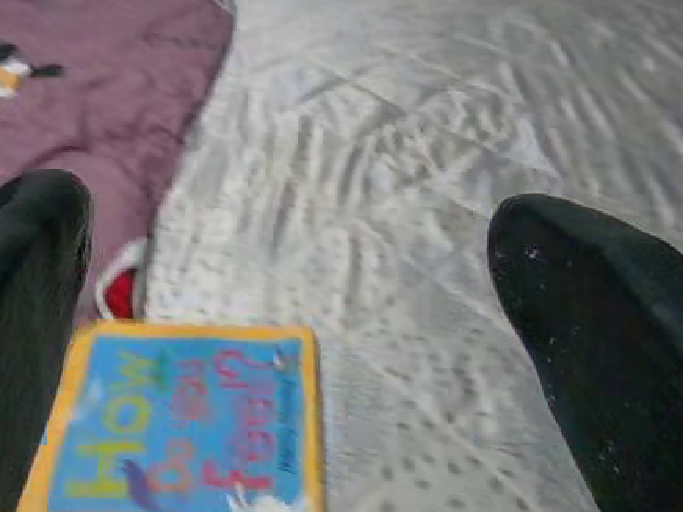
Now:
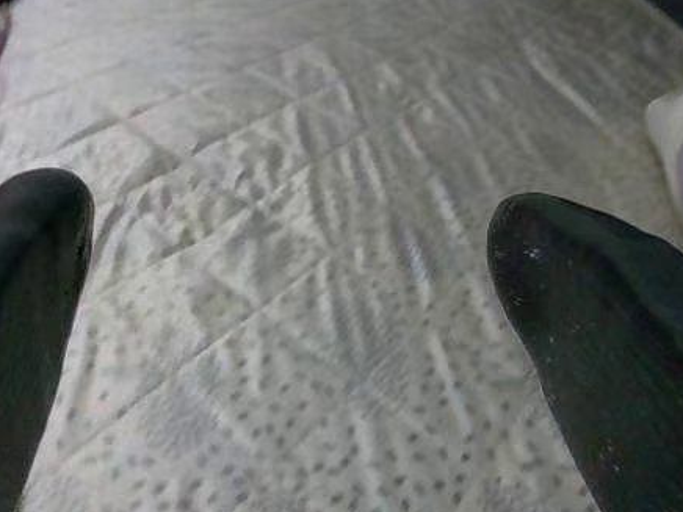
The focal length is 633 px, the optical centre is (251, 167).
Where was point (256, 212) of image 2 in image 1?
[486, 150]
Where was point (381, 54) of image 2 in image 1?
[590, 12]
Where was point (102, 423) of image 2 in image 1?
[376, 308]
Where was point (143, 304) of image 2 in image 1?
[394, 222]
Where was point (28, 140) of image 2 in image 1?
[270, 98]
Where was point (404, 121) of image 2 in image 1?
[624, 70]
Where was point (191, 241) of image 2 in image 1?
[428, 175]
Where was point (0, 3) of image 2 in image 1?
out of view
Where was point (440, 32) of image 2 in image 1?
out of view
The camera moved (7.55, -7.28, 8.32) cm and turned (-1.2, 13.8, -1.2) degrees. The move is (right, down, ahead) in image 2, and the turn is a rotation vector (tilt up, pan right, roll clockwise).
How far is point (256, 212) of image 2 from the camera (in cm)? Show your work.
Same point in image 1: (486, 150)
Lens distortion: small
With the camera's turn undone = (486, 150) rotated by (1.2, -13.8, 1.2) degrees = (324, 141)
Parallax in y = 141 - 212 = -71 px
Pixels from centre = 141 - 167 = -26 px
Depth = (focal length * move down - pixels from centre * move ahead) / parallax = (633 * (-7.28) - (-26) * 8.32) / (-71) = (-4608.24 - (-216.32)) / (-71) = -4391.92 / (-71) = 61.9 cm
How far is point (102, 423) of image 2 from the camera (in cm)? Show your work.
Same point in image 1: (376, 308)
Lens distortion: small
With the camera's turn undone = (376, 308) rotated by (1.2, -13.8, 1.2) degrees = (219, 293)
Parallax in y = 293 - 423 = -130 px
Pixels from centre = 293 - 167 = 126 px
Depth = (focal length * move down - pixels from centre * move ahead) / parallax = (633 * (-7.28) - 126 * 8.32) / (-130) = (-4608.24 - 1048.32) / (-130) = -5656.56 / (-130) = 43.5 cm
